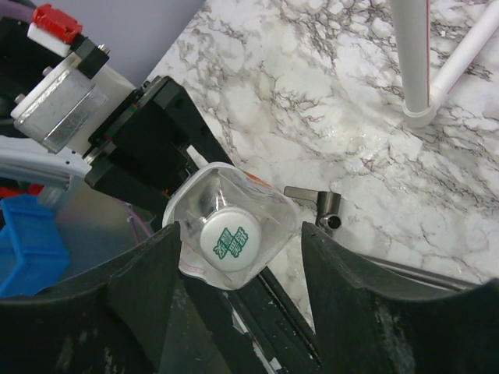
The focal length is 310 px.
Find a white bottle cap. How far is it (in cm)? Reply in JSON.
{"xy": [231, 233], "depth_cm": 14.3}
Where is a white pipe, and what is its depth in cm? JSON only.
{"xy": [409, 13], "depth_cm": 20.6}
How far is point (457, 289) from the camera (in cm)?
32.2
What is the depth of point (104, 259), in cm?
66.0
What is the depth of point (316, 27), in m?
0.507
